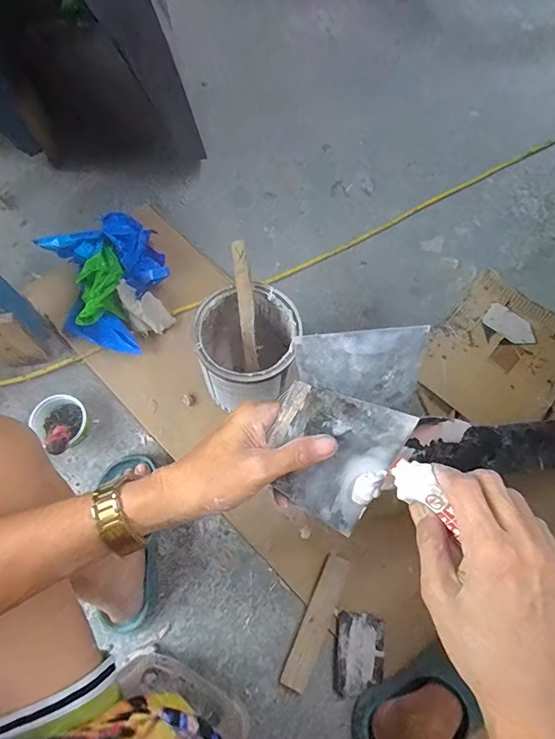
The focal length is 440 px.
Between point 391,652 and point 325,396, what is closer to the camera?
point 325,396

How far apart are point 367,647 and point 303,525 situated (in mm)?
202

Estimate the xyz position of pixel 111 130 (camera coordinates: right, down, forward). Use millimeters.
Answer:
(-391, -565, 1046)

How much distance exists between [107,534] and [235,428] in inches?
4.27

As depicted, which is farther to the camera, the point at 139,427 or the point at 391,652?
the point at 139,427

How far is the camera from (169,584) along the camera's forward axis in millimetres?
720

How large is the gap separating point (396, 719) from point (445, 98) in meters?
1.283

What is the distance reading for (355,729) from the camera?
0.654 m

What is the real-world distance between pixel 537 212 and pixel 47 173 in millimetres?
1135

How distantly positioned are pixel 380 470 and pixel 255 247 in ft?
2.352

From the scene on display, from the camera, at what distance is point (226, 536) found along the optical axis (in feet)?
2.467

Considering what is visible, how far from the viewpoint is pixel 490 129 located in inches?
42.65

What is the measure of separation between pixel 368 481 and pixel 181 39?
49.48 inches

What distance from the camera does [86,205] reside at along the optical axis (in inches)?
37.82

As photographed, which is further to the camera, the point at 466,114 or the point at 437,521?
the point at 466,114

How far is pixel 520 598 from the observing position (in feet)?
0.790

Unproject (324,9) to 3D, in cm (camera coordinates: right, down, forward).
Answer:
(13.4, -102.9, 126.6)

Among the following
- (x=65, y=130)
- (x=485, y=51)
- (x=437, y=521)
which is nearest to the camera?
(x=437, y=521)

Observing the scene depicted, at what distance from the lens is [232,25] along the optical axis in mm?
1220

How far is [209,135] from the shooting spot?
1.052m

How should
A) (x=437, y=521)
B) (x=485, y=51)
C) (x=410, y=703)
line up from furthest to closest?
(x=485, y=51), (x=410, y=703), (x=437, y=521)

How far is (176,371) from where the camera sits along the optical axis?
31.90 inches

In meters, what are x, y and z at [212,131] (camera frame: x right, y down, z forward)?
(-0.155, -0.571, 1.065)
